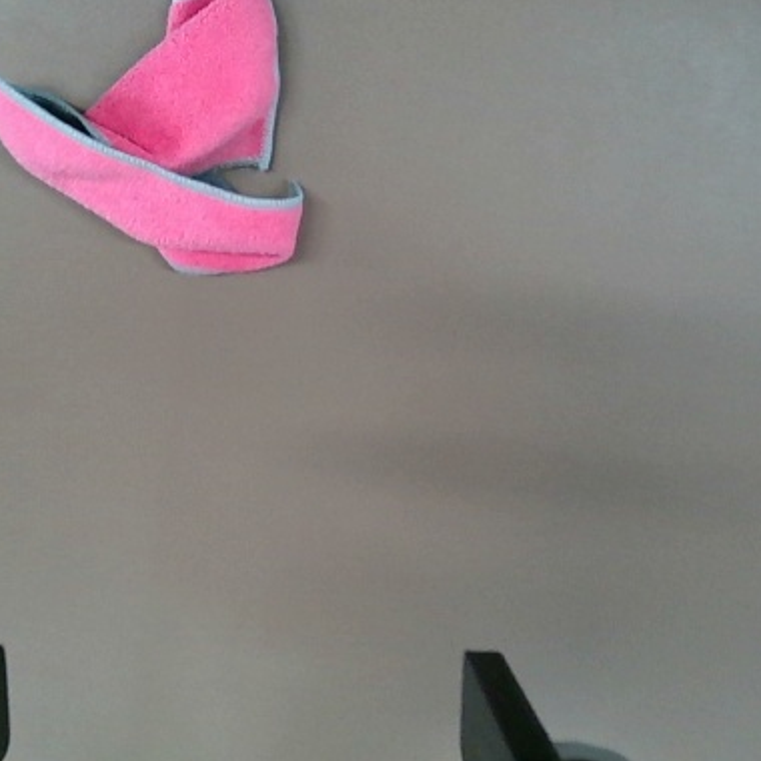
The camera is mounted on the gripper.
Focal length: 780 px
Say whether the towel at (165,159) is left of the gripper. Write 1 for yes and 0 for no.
1

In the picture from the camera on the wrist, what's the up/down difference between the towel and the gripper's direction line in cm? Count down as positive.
-15.3

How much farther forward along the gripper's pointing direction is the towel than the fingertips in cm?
29.3

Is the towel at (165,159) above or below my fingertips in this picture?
above

